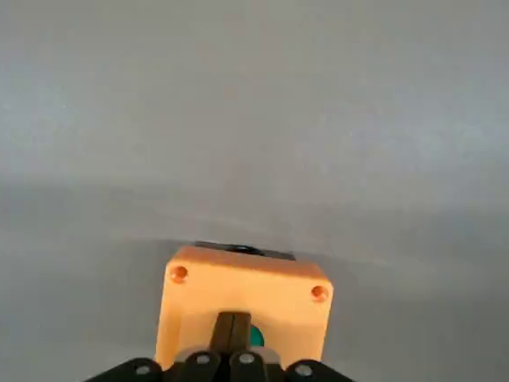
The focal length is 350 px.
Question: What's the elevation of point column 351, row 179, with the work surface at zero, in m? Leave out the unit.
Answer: 0.000

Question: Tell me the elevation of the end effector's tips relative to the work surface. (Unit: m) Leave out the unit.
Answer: 0.081

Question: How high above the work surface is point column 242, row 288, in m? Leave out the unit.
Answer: 0.081

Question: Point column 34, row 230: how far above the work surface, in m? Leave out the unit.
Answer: 0.000

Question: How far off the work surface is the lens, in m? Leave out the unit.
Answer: 0.230

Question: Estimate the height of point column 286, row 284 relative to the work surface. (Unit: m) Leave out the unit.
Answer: 0.081

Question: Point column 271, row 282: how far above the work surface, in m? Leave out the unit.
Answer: 0.081

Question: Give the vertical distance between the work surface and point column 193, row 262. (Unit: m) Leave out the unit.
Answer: 0.079

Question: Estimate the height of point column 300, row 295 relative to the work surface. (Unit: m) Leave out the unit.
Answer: 0.081

